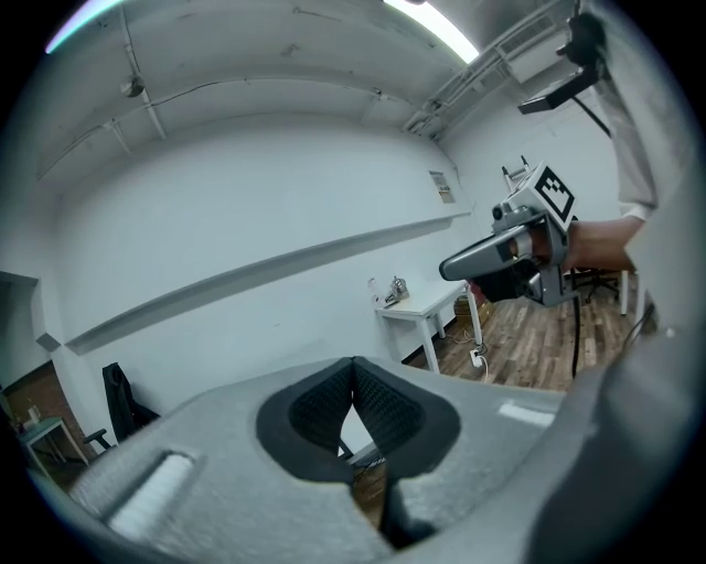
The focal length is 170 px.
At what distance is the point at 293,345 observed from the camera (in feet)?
4.018

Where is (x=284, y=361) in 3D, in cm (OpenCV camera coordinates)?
(-53.8, 63.0, 116.5)

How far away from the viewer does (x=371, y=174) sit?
1.620m

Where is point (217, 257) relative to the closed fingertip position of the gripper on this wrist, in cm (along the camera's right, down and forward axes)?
(-92.6, -21.5, 83.3)

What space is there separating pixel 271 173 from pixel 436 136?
3.263 metres

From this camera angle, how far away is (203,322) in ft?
3.139

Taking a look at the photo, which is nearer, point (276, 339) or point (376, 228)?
point (276, 339)

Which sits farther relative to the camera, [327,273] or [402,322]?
[402,322]

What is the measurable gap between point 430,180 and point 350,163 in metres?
1.362

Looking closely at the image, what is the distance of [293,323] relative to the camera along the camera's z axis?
1250 mm

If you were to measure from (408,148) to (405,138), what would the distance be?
0.236 metres

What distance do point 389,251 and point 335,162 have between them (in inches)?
42.37

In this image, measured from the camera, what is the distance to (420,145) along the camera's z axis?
2.230 metres

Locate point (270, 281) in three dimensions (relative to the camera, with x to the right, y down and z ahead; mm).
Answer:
(-638, 4, 1212)

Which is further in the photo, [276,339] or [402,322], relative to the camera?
[402,322]

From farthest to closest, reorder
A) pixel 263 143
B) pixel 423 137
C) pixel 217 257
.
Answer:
pixel 423 137 → pixel 263 143 → pixel 217 257

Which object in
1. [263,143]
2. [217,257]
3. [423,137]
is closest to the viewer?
[217,257]

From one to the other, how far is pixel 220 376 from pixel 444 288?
6.560 feet

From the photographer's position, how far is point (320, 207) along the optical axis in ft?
4.318

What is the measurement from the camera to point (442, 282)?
1.623 meters

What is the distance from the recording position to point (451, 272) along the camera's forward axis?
0.169 meters

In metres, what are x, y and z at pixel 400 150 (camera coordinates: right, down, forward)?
(0.670, -1.847, 1.950)

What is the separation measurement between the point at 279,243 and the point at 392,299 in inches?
44.72

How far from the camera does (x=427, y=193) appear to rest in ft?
6.625

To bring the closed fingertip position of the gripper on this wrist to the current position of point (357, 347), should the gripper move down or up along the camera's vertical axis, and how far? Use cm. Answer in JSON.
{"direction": "down", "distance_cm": 55.5}

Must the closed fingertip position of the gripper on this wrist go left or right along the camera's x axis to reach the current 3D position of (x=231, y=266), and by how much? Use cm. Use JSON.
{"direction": "left", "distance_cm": 83.1}

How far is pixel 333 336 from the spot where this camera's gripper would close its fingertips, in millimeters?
1342
